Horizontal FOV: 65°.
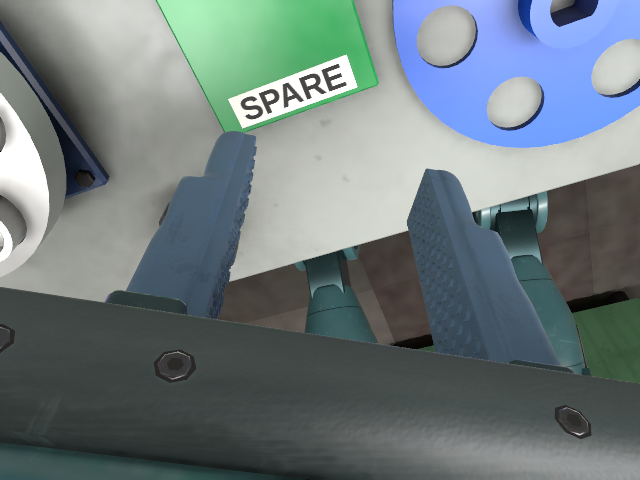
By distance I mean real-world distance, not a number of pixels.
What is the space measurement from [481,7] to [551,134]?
0.243 ft

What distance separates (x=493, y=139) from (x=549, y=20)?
0.062 meters

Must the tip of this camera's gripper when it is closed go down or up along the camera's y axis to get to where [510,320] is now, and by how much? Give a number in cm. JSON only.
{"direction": "down", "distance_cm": 3.4}

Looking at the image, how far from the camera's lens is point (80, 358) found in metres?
0.057

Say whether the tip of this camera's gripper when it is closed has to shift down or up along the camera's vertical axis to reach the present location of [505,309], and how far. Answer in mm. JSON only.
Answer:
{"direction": "down", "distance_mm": 32}

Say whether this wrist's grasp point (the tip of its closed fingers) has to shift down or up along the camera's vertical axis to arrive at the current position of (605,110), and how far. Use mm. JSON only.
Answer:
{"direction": "up", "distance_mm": 44}

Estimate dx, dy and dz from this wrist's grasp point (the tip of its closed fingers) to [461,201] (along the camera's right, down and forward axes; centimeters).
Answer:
(3.3, 0.8, -1.7)

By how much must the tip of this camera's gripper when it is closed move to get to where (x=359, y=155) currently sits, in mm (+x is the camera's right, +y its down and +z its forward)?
(16, -26, 110)

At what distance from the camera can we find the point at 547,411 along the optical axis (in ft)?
0.212

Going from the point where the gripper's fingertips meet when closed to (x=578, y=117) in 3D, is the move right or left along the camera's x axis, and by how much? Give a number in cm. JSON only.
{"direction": "right", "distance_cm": 12.1}

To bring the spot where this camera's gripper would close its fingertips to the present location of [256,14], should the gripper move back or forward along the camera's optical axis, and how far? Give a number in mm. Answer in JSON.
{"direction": "forward", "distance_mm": 67}

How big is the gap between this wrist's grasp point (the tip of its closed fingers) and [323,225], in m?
0.137

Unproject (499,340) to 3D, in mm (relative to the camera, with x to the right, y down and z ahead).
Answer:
(33, 19, 93)

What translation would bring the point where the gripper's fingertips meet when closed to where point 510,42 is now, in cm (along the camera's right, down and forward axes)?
(8.0, -7.0, 7.2)

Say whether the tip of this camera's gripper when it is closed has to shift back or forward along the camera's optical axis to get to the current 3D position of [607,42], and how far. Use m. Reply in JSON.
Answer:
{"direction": "forward", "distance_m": 0.071}

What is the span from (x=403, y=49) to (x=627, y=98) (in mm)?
110

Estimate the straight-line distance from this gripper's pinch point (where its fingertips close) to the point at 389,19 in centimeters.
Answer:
11.0

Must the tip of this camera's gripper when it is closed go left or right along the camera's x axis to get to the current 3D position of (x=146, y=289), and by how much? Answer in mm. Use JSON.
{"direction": "left", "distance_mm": 34}

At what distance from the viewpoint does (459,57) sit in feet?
0.760

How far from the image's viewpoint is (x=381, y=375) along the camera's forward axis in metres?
0.064
